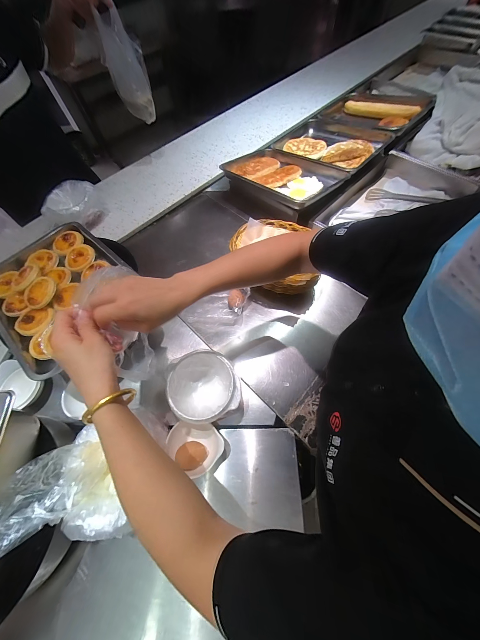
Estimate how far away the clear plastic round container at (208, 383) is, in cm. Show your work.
Edges: (165, 388), (241, 388)
Real span ≈ 15.7 cm
Span in the image = 241 − 165 = 76 px
Focal length ≈ 230 px
Distance from the camera = focal length × real span / span in the image = 230 × 15.7 / 76 = 47.5 cm
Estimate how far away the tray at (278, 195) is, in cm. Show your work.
Edges: (223, 163), (328, 194)
Real span ≈ 34.4 cm
Span in the image = √((328 − 223)² + (194 − 163)²) = 109 px
Distance from the camera = focal length × real span / span in the image = 230 × 34.4 / 109 = 72.6 cm
